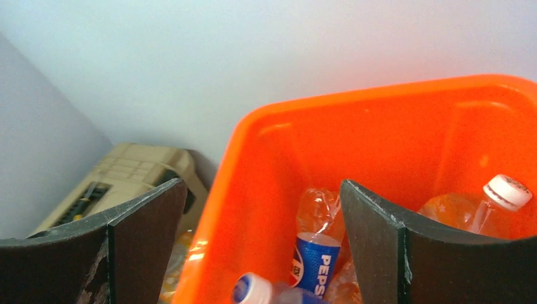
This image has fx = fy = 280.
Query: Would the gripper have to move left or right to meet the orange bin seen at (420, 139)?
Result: For the orange bin seen at (420, 139), it's right.
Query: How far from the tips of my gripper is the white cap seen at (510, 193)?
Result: Looks like 0.228 metres.
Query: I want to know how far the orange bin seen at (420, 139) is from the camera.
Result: It's about 0.318 metres away.
